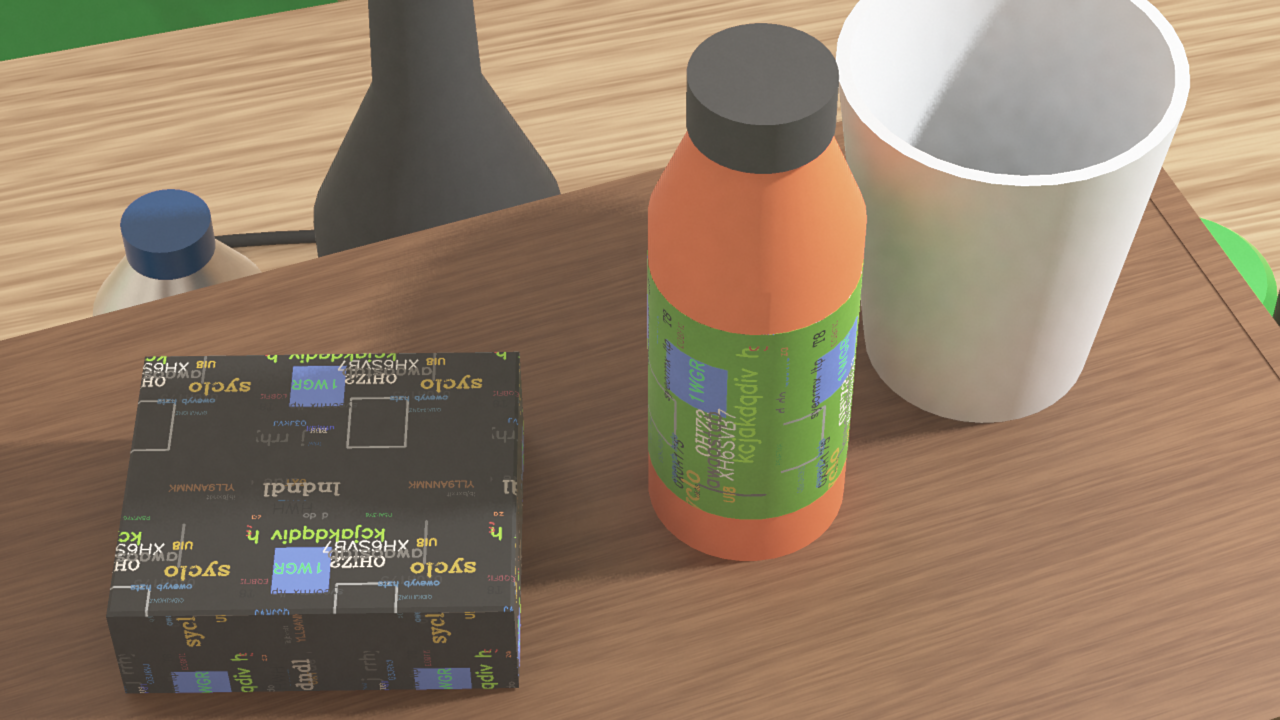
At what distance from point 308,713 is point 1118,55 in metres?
0.233

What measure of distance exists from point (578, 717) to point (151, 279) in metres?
0.361

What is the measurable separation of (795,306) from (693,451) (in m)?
0.053

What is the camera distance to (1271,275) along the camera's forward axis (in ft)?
2.883

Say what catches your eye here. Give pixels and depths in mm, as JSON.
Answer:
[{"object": "cup", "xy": [986, 247], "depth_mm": 569}, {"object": "box", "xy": [322, 524], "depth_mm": 567}]

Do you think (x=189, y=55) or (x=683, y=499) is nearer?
(x=683, y=499)

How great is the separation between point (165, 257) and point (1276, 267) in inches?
17.53

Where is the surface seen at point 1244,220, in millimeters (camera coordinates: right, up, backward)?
(244, 56, -1065)

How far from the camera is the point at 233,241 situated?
1053mm

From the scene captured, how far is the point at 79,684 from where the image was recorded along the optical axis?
0.575 meters

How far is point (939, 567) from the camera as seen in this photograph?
1.954 ft

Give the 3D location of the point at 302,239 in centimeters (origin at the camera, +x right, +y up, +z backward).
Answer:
(-13.5, 4.8, -105.4)

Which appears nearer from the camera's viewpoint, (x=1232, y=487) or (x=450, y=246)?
(x=1232, y=487)

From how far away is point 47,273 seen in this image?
1.047 meters

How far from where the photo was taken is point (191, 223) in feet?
2.877

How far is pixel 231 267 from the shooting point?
0.896 m

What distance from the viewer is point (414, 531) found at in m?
0.566

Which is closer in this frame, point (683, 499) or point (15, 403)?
point (683, 499)
